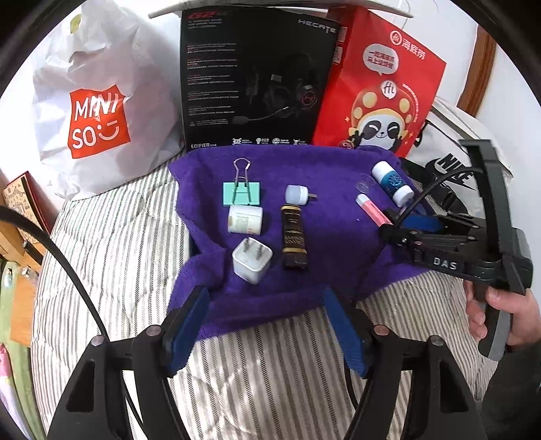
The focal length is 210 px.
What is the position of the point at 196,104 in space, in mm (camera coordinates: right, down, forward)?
(-96, -178, 232)

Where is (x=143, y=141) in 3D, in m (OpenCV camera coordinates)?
(-0.156, -0.118, 0.211)

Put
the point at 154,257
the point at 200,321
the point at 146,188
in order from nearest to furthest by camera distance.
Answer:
the point at 200,321, the point at 154,257, the point at 146,188

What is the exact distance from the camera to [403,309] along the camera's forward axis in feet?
0.60

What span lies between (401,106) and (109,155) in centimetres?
44.9

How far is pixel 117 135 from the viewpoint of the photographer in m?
0.17

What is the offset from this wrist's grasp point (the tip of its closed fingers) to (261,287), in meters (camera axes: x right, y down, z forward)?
(-0.005, 0.013, 0.053)

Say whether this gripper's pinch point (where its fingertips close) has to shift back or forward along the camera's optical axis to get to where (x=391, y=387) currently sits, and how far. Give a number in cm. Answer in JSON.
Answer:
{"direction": "back", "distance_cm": 8.7}

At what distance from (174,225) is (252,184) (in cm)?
10.0

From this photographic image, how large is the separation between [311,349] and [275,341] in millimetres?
33

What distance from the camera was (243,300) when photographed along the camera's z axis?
0.472 feet

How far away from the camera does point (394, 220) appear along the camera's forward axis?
0.799 feet

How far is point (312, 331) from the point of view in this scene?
0.17 metres

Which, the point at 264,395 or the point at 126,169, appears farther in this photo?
the point at 126,169

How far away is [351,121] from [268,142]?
141 mm

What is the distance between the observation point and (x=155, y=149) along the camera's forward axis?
0.796 feet

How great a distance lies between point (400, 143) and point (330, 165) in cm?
19.2

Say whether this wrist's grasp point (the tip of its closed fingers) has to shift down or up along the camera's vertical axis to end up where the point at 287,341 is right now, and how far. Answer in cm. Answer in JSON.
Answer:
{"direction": "down", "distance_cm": 5.6}

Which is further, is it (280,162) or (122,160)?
(280,162)

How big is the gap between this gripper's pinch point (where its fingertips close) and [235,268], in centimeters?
5.7

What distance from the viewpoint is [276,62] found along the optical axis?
0.20 m

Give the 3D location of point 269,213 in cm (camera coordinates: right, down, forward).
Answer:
(0.3, -2.4, 23.6)

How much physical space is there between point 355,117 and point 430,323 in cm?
31.5

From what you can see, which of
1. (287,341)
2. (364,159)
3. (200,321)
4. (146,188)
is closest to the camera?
(200,321)

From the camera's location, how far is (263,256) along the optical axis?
0.562ft

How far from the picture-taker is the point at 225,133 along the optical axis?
0.924ft

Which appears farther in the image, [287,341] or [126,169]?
[126,169]
